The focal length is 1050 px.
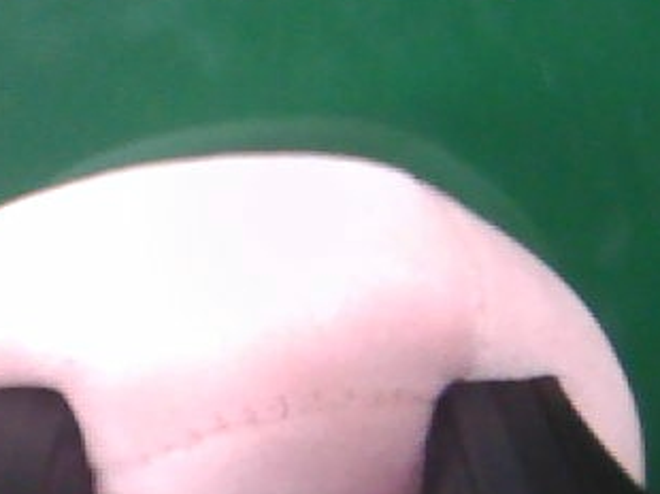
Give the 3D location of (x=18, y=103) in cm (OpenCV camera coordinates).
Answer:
(-4.7, -2.2, 15.5)

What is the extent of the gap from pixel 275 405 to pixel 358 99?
0.063m

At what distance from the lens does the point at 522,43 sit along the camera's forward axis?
15.7cm

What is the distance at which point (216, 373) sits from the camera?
10.7 cm

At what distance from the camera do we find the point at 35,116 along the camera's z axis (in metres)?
0.156

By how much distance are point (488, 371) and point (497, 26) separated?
62 mm

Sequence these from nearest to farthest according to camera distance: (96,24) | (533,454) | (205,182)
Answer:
1. (533,454)
2. (205,182)
3. (96,24)

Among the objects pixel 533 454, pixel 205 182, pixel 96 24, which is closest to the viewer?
pixel 533 454

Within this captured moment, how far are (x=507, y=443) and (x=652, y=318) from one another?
0.074m

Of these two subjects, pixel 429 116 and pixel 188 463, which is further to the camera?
pixel 429 116

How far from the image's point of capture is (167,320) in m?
0.108

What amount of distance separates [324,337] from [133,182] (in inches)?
1.20

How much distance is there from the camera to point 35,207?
12.2 cm

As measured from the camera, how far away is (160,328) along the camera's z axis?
107mm

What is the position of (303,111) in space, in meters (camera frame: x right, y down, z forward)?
(-0.004, -0.020, 0.157)

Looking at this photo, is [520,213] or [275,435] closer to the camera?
[275,435]

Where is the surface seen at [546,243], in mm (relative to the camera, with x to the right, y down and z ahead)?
(32, -1, 161)

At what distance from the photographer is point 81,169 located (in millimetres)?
157

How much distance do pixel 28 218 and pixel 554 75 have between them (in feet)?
0.265

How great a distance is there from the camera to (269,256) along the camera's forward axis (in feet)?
0.368

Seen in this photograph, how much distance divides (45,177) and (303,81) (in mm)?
42

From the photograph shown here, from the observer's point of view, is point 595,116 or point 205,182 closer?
point 205,182

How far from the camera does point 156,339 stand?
0.351ft
